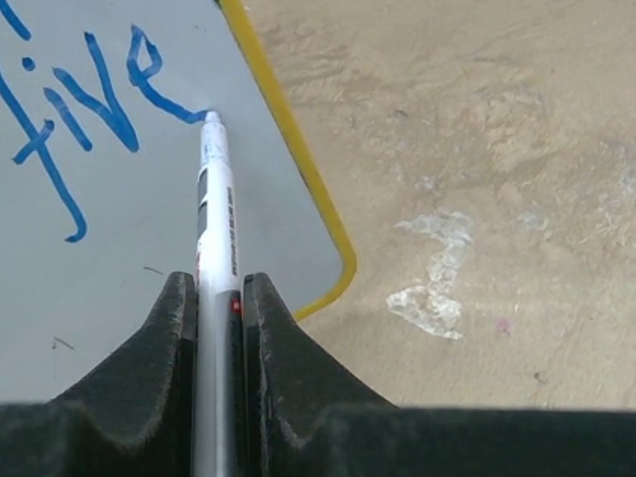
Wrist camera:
distance from camera to the marker at (213,203) = 163 millimetres
distance camera to pixel (460,198) = 304 millimetres
pixel (70,343) observed depth = 232 millimetres
which farther pixel (428,350) vs pixel (166,228) = pixel (428,350)
deeper of pixel (614,64) and pixel (6,195) = pixel (614,64)
est. distance pixel (166,228) to the marker at (213,203) = 59 millimetres
distance from camera to pixel (623,363) = 264 millimetres
